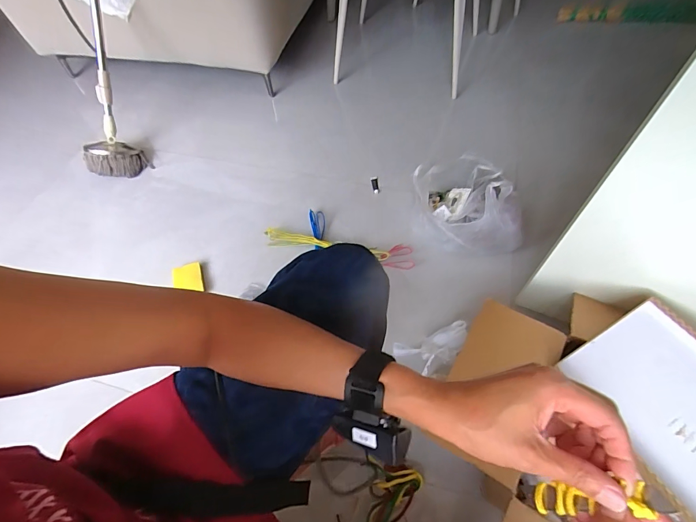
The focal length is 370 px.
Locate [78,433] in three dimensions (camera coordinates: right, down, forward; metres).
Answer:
(-0.310, 0.198, 0.422)

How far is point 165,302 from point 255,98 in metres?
1.241

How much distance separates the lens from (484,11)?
5.904 feet

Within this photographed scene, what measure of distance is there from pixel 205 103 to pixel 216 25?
0.266 metres

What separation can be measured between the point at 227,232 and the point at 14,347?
919 mm

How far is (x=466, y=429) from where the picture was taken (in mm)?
272

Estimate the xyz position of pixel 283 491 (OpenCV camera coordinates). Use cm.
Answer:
(-9.3, 33.0, 52.5)

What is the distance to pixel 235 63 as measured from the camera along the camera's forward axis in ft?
4.335

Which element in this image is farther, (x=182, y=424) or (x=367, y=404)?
(x=182, y=424)

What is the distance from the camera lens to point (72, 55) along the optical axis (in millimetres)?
1406

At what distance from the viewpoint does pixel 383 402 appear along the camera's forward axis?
305mm

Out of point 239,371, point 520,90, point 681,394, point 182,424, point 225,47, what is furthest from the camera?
point 520,90

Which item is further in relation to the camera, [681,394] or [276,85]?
[276,85]

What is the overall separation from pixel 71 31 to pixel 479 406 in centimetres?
175.7

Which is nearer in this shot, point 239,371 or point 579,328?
point 239,371

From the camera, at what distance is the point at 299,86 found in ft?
4.910

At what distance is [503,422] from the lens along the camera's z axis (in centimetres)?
26.2

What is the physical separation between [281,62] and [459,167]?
917mm

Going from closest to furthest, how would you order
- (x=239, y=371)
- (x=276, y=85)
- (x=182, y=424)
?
(x=239, y=371)
(x=182, y=424)
(x=276, y=85)

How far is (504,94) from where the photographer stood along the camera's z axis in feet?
5.772

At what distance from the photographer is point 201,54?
4.236 feet

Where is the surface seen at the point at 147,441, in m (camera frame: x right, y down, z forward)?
(-0.214, 0.193, 0.393)

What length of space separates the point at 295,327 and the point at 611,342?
1.903ft
